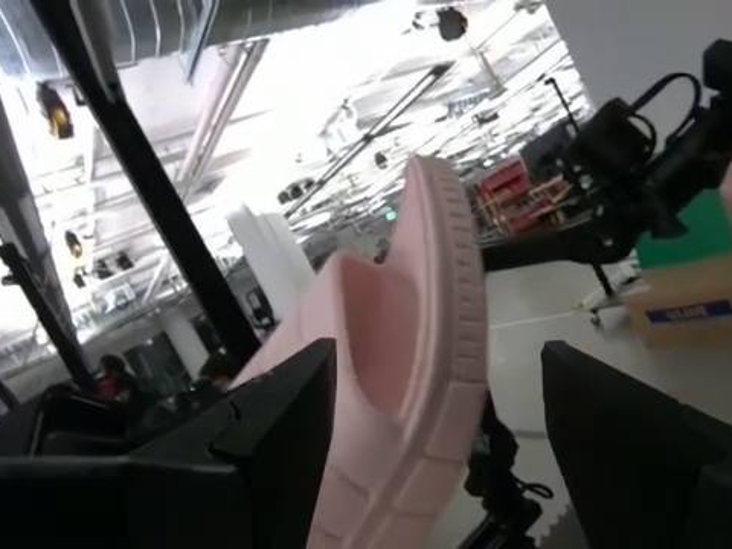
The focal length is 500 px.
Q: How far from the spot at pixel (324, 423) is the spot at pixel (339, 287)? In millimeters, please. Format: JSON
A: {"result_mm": 75}
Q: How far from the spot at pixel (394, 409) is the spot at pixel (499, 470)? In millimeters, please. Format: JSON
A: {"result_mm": 728}
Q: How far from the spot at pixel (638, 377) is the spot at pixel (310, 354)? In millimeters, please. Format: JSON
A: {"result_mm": 3382}
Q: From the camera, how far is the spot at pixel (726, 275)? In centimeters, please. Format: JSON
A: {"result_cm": 270.6}
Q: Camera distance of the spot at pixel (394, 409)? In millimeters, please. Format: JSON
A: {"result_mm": 136}
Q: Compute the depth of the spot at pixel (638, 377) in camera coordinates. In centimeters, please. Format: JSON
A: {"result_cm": 295.0}
